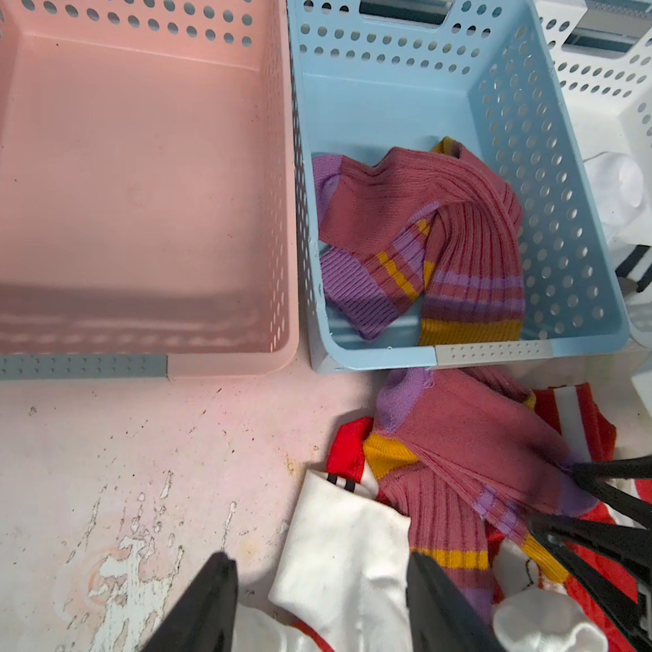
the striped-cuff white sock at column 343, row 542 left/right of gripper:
Right.
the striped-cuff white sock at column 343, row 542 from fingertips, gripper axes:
Right 1.3 cm; down 12.1 cm; forward 9.3 cm.
